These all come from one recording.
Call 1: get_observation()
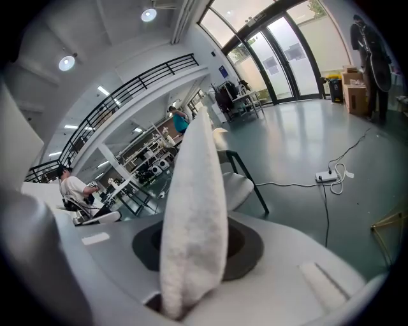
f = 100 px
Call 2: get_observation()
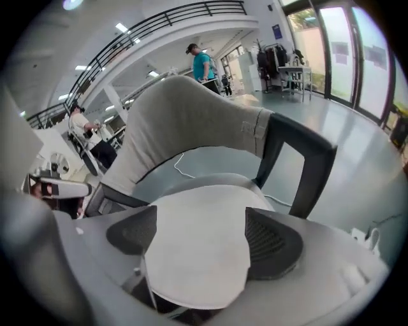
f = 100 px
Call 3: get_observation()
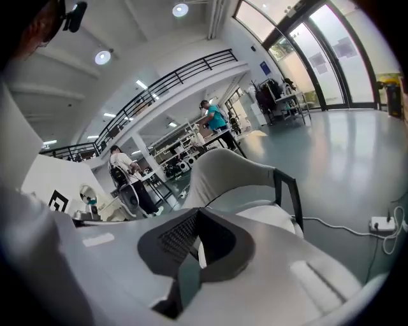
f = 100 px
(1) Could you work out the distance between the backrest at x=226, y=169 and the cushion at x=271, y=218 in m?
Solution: 0.33 meters
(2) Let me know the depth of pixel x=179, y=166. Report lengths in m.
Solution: 3.45 meters
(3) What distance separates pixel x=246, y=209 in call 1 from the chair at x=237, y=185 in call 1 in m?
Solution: 0.44 meters
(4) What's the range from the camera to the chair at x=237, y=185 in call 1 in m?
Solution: 0.61 meters
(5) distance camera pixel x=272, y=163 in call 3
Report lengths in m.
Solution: 1.31 meters
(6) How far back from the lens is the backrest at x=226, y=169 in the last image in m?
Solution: 0.53 meters
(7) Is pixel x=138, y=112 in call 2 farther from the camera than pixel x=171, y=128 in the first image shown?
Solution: no
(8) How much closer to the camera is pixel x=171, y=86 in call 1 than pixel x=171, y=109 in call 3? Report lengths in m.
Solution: 0.53 meters
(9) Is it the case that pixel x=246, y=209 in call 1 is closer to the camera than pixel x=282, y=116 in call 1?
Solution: yes
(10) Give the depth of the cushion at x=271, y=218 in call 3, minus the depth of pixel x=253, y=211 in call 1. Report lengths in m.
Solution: -0.44 meters
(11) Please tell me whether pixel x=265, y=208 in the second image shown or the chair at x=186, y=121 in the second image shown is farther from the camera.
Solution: the chair at x=186, y=121 in the second image shown
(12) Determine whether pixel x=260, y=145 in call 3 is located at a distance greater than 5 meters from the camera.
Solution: no
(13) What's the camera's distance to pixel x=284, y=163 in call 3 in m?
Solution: 1.13 meters
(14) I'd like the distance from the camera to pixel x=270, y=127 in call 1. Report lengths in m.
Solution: 1.75 meters
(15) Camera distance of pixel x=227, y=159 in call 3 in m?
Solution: 0.52 meters
